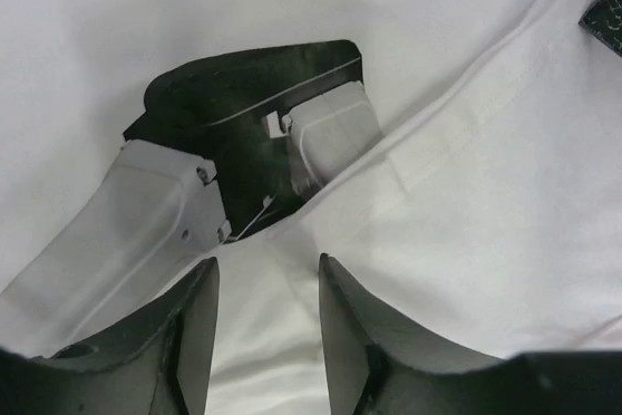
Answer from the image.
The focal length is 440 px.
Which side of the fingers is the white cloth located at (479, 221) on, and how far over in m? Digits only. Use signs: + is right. 0.094
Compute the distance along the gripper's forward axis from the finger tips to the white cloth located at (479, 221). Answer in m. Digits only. 0.039
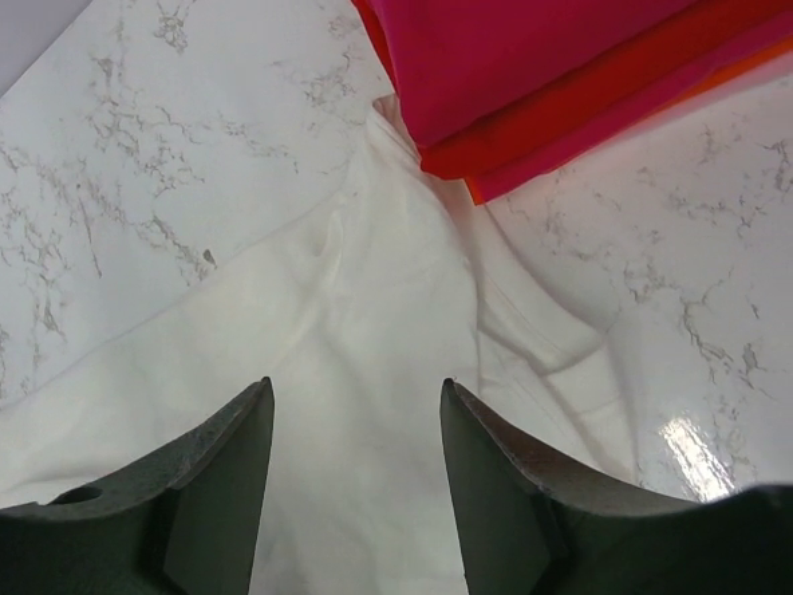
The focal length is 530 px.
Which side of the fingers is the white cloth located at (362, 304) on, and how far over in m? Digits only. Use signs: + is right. 0.003
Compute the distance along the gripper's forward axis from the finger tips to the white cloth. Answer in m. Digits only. 0.138
